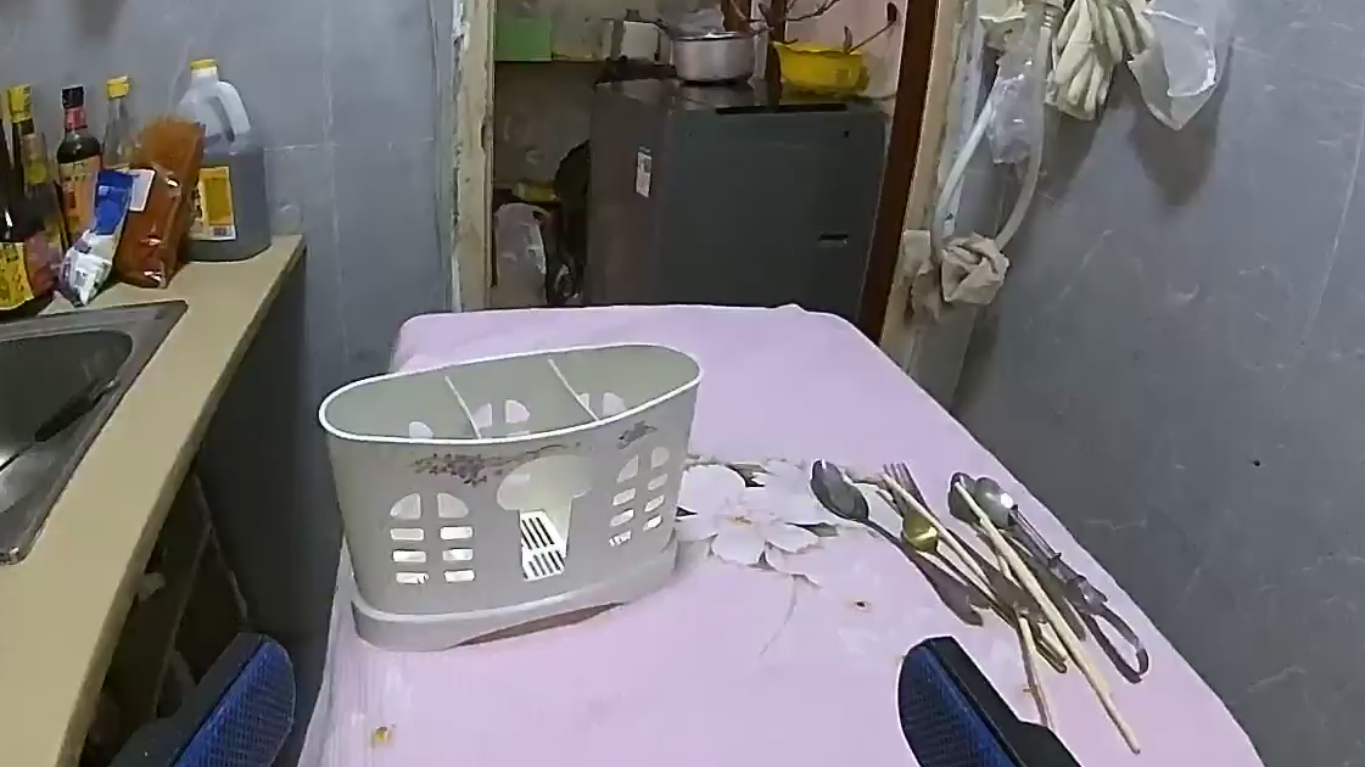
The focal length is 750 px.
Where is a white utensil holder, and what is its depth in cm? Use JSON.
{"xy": [503, 492], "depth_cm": 33.3}
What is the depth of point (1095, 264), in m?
0.869
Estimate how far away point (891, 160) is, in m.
1.147
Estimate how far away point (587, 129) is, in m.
2.098
